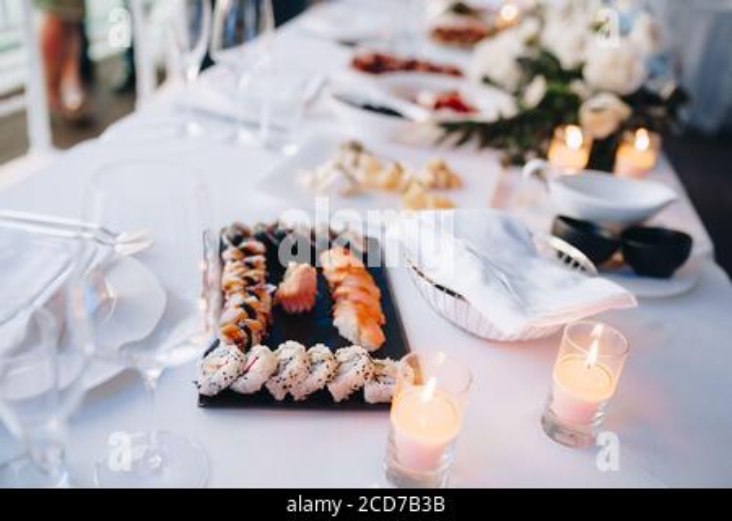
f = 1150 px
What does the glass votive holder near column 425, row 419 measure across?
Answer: Maybe 4.7 cm.
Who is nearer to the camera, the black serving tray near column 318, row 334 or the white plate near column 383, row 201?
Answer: the black serving tray
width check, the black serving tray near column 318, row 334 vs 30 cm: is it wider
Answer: No
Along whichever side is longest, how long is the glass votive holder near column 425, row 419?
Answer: Roughly 9.1 cm at its longest.
